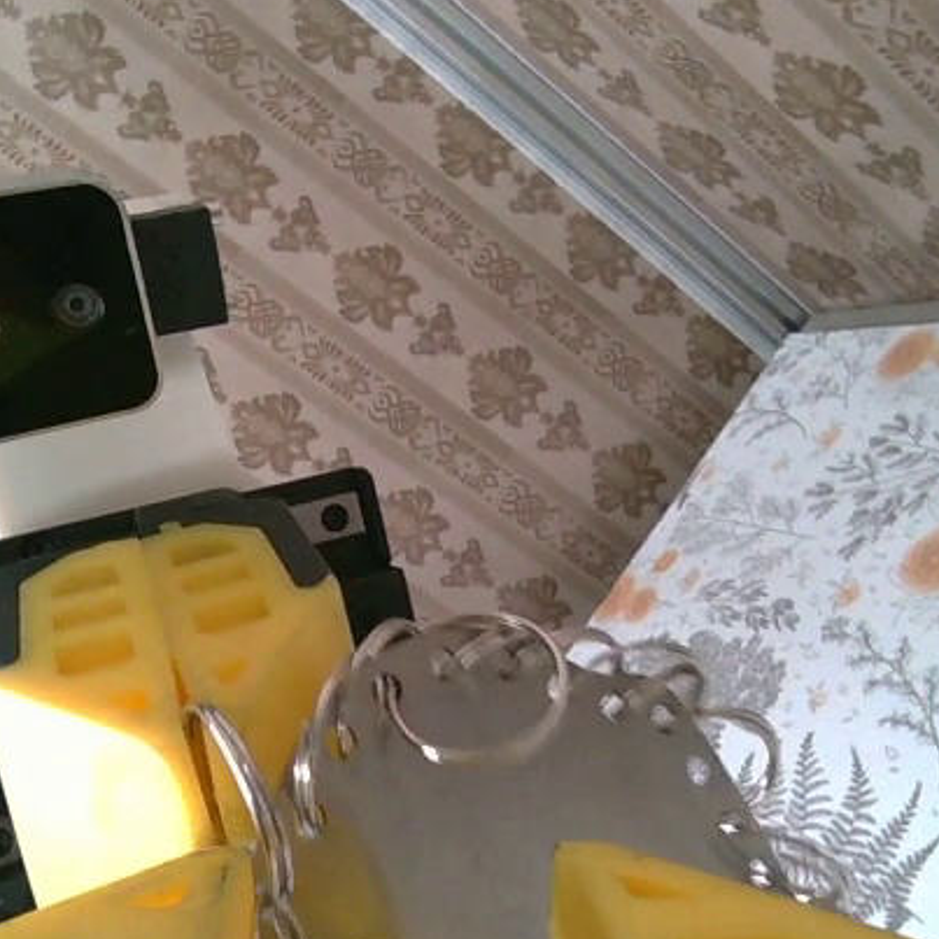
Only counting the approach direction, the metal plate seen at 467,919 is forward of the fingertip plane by 0.01 metres.
